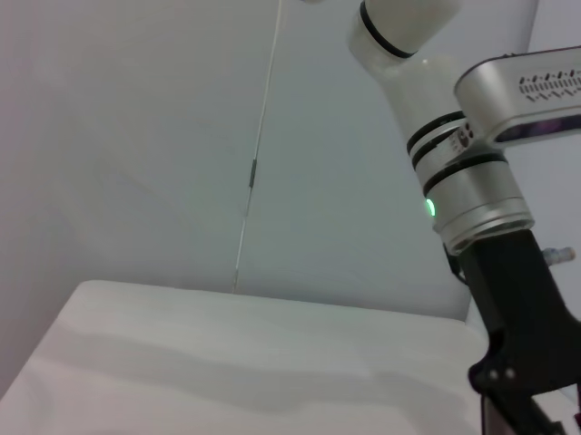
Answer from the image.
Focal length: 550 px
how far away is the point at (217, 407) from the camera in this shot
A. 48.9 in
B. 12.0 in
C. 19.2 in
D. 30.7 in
C
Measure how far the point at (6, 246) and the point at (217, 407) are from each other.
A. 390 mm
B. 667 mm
A
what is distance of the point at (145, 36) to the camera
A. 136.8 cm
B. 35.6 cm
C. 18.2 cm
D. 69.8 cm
D
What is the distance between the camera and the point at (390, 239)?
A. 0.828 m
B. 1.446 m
A
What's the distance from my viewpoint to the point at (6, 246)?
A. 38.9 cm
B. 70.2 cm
B
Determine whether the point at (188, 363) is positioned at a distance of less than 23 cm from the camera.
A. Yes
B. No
B
